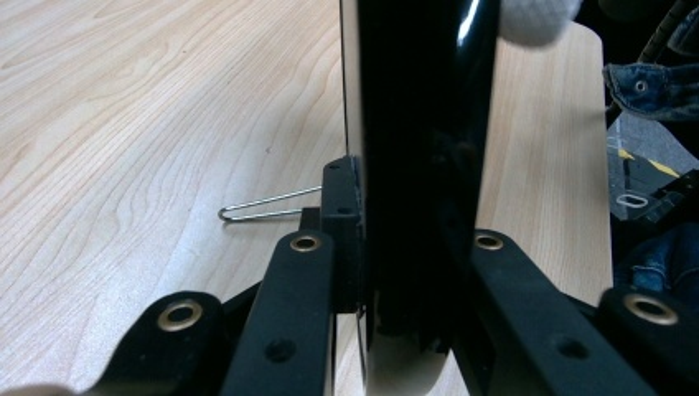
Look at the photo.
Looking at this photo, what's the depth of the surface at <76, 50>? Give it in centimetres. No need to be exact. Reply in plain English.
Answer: Roughly 25cm from the viewpoint.
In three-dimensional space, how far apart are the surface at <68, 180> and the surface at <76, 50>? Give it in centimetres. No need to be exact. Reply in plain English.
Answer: ~12cm
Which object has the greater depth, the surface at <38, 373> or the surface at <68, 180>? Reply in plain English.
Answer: Probably the surface at <68, 180>.
